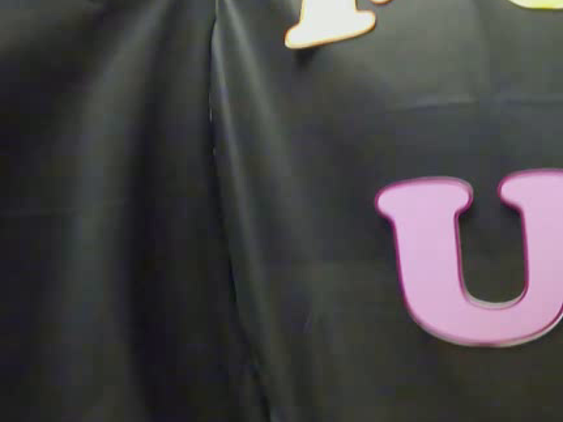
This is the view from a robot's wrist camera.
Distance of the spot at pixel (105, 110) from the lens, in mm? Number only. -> 554
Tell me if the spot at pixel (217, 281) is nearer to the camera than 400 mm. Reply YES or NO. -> NO.
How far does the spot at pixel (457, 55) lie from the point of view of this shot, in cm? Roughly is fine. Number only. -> 60
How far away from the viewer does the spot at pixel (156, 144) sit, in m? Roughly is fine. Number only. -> 0.64
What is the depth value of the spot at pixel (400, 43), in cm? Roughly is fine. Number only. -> 64
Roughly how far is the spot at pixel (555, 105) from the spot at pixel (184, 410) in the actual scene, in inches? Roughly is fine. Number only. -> 30
